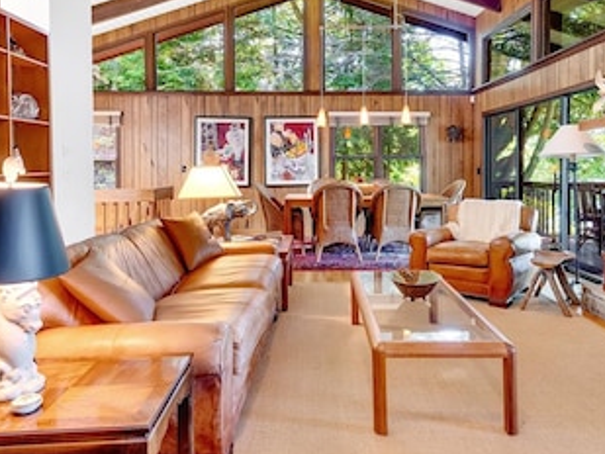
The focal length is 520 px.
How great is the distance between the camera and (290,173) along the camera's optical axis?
8477 millimetres

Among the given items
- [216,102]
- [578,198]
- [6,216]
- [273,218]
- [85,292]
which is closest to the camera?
[6,216]

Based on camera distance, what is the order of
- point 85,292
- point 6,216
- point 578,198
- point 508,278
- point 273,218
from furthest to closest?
point 273,218, point 578,198, point 508,278, point 85,292, point 6,216

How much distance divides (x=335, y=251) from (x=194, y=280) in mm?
3825

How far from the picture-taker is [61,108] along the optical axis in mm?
4635

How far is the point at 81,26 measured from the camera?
4.73 meters

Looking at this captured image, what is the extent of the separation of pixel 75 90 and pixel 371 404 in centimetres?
383

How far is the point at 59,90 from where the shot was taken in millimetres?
4579

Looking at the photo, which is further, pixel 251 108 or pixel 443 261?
pixel 251 108

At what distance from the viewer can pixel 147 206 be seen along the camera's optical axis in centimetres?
762

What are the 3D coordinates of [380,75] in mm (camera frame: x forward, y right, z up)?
(8303, 1294, 2520)

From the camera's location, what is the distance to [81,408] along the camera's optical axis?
1.54 m

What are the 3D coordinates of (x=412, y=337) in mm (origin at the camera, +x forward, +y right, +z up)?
(2548, 527, -513)

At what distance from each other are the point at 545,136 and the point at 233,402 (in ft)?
17.2

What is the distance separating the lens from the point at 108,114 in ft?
26.9

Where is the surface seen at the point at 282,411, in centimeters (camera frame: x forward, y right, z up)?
(263, -9, -87)

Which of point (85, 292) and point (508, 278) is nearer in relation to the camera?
point (85, 292)

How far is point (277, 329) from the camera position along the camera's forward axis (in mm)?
3868

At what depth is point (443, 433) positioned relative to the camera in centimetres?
240

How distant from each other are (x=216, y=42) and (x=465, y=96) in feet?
13.7

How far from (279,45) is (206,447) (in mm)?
7233

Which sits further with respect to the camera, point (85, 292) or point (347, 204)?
point (347, 204)

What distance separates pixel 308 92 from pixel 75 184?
4.43m
